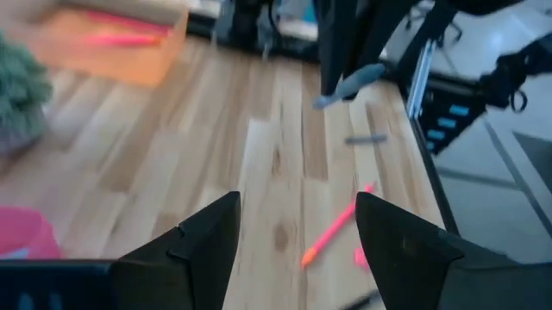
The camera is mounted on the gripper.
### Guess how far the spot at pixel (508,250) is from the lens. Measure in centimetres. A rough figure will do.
153 centimetres

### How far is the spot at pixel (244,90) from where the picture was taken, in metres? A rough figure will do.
0.51 metres

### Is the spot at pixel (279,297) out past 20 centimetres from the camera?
yes

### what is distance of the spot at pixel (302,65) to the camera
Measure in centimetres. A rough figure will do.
61 centimetres

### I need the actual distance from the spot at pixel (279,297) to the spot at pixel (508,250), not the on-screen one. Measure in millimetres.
1804 millimetres

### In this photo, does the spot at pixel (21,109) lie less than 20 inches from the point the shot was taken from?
yes

